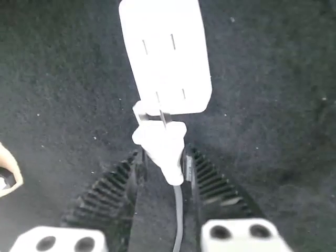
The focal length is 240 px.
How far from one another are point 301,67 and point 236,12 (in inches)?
1.41

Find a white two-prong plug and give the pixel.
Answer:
(162, 144)

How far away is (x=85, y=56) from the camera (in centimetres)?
12.4

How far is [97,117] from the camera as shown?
14.4 centimetres

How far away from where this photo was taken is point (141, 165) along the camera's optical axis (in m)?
0.12

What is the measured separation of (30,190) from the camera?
20.2cm

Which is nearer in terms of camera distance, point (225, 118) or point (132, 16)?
point (132, 16)

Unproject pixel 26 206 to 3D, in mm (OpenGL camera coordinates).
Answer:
(-125, -76, -216)

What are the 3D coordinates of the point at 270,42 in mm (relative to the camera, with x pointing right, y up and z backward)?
(43, 33, -99)

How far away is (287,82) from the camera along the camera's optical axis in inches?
4.14

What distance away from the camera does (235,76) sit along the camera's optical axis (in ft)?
0.36

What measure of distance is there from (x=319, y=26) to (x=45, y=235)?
0.12 m

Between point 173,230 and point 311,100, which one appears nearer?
point 311,100

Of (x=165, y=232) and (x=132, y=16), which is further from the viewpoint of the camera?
(x=165, y=232)

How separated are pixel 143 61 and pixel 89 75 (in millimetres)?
47

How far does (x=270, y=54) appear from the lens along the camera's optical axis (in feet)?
0.33

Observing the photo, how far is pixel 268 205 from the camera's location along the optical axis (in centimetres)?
14.5

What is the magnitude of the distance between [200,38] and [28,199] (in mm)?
206
